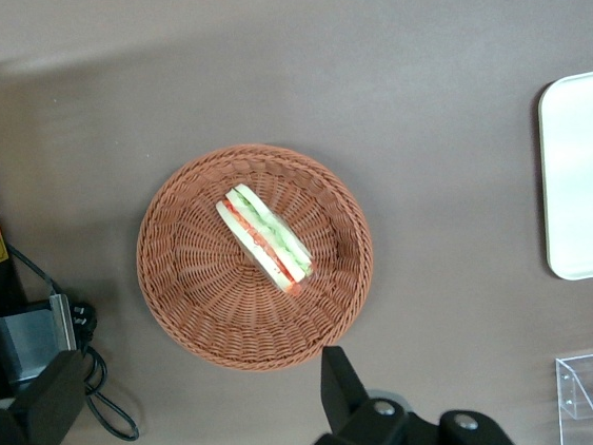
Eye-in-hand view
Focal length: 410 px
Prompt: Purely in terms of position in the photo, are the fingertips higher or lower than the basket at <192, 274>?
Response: In the photo, the fingertips appear lower than the basket at <192, 274>.

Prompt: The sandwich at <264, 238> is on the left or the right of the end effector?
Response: For the sandwich at <264, 238>, it's right.

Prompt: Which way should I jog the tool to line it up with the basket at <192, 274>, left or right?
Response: I'm going with left.

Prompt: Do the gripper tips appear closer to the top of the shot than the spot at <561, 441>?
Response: Yes.

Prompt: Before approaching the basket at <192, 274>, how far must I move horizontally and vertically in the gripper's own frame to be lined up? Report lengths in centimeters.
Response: You'd move 7.6 centimeters to the left and 9.3 centimeters down.

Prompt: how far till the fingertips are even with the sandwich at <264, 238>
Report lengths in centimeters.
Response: Roughly 29.7 centimeters.

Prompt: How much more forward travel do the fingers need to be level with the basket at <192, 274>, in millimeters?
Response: Looks like 383 millimeters.

